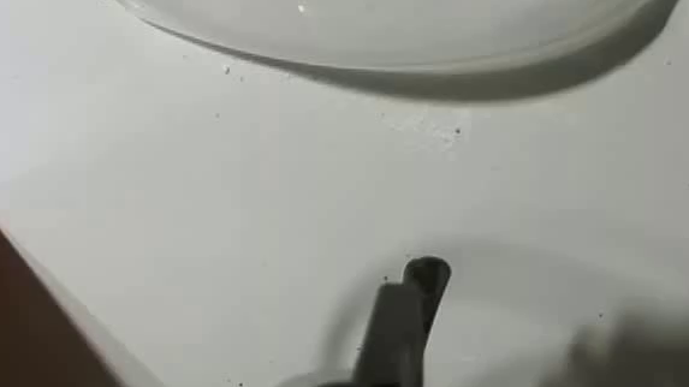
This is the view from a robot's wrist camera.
| the point at (x=600, y=33)/the point at (x=642, y=362) closer to camera | The point at (x=600, y=33). |
| the point at (x=209, y=9) camera distance | 0.32 metres. |
| the point at (x=351, y=134) depth | 0.35 metres. |
| the point at (x=366, y=308) z distance from camera | 0.39 metres. |
| d(the point at (x=642, y=362), the point at (x=209, y=9)) | 0.25 metres. |
| real distance the point at (x=597, y=31) to the point at (x=366, y=308) | 0.15 metres. |
| lens-to-point at (x=563, y=22) distance | 0.33 metres. |
| lens-to-point at (x=597, y=31) distance | 0.33 metres. |
